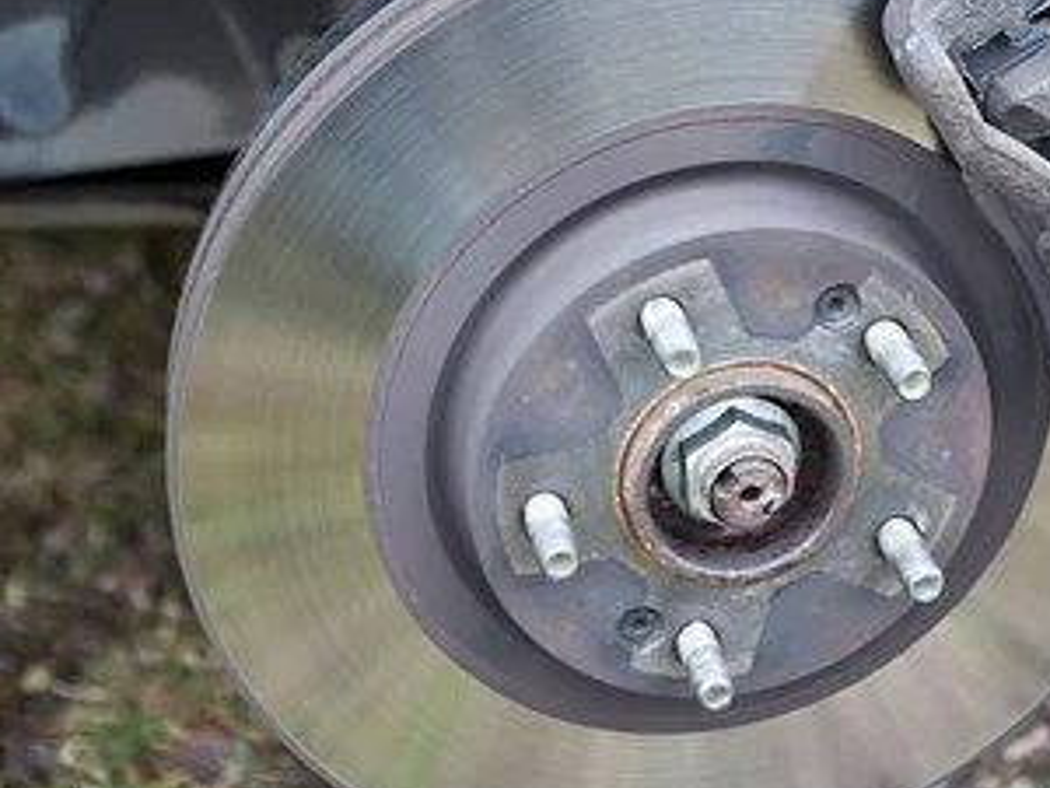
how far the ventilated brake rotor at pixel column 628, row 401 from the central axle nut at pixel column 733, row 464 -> Roughly 3.6 centimetres
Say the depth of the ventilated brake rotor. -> Roughly 102.4 centimetres
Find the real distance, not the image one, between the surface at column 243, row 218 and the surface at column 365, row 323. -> Roughly 4.9 centimetres
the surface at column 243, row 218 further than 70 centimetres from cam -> Yes
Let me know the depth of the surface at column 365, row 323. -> Roughly 103.1 centimetres
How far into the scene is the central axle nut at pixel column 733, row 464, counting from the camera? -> Roughly 101.7 centimetres
